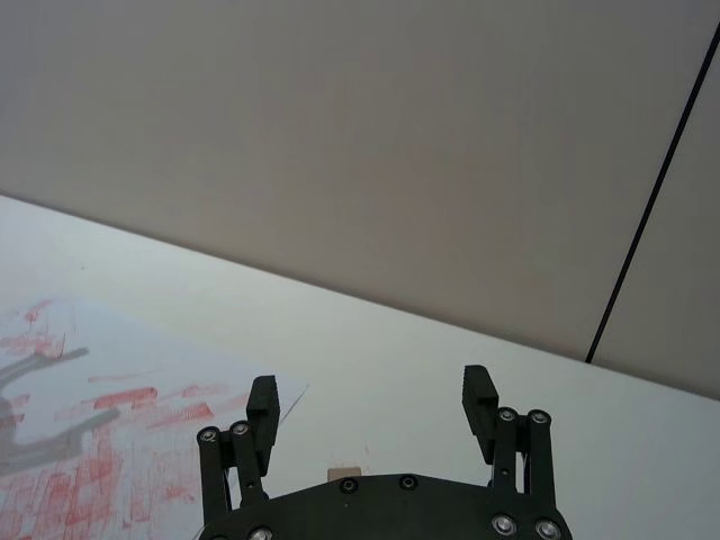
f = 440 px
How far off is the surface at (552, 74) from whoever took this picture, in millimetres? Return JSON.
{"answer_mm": 341}
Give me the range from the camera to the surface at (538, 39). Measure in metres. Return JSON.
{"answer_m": 0.335}
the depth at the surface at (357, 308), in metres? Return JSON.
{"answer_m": 0.439}
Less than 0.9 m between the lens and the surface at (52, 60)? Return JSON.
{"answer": true}
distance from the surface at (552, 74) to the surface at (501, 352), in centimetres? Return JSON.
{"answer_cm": 23.5}
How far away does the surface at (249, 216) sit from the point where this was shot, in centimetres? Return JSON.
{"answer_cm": 48.7}
